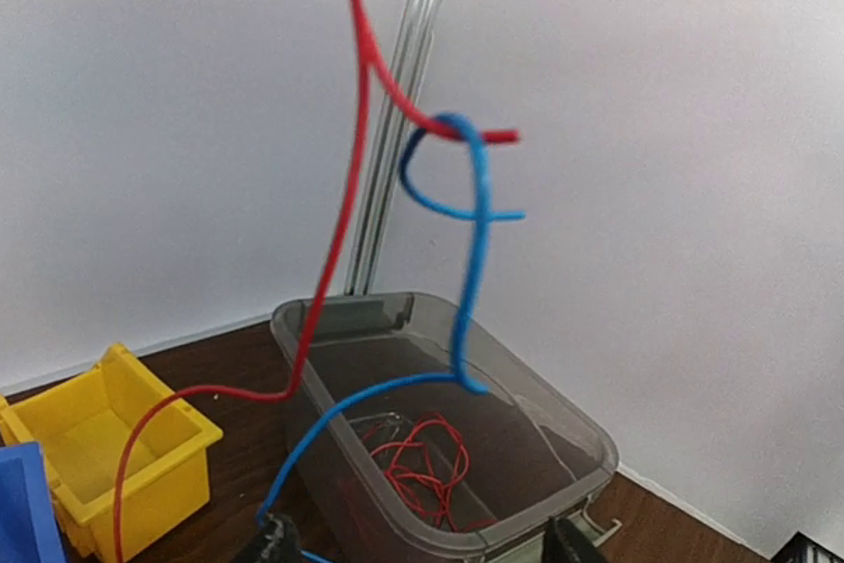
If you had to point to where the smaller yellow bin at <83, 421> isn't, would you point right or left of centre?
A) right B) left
A

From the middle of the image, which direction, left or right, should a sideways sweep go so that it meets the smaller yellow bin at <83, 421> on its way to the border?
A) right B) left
B

